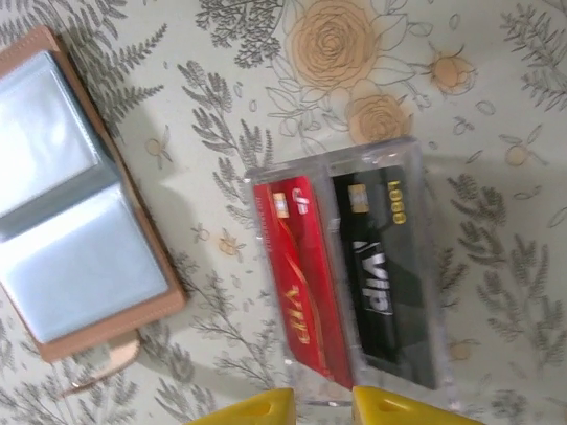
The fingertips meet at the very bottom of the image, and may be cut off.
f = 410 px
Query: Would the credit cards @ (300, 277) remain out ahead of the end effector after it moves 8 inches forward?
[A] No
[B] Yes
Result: [A]
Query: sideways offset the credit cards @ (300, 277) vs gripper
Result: 0.3 inches left
